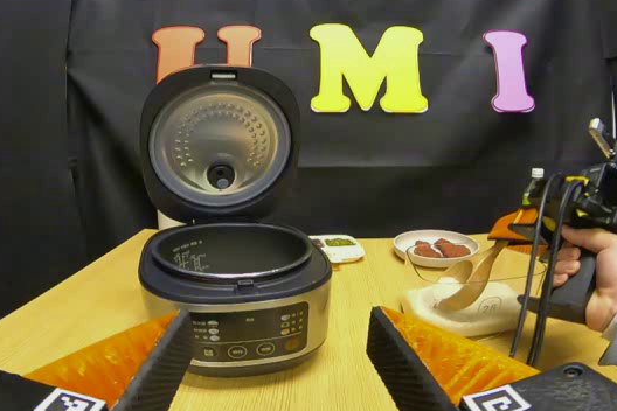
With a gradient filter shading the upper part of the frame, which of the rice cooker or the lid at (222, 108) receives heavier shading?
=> the lid
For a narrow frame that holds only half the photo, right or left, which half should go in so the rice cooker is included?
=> left
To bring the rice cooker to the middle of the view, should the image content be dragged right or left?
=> right
